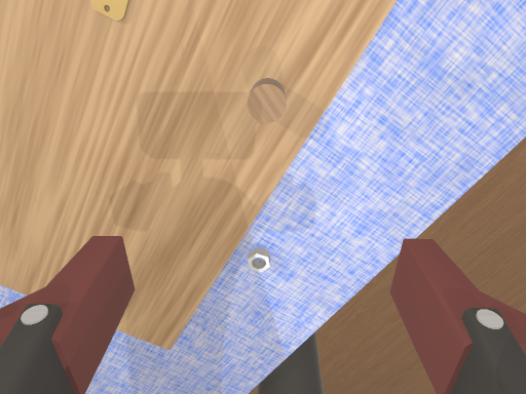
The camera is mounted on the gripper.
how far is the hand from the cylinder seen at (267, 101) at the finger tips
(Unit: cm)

About 15.0 cm.

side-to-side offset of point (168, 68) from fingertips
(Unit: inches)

Left by 2.7 in.

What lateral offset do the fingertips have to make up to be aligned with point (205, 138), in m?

Left by 0.045 m.

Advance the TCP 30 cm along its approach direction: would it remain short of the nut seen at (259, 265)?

No.

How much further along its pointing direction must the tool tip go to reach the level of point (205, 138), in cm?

About 17.6 cm.

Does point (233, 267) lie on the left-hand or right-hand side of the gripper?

Left.

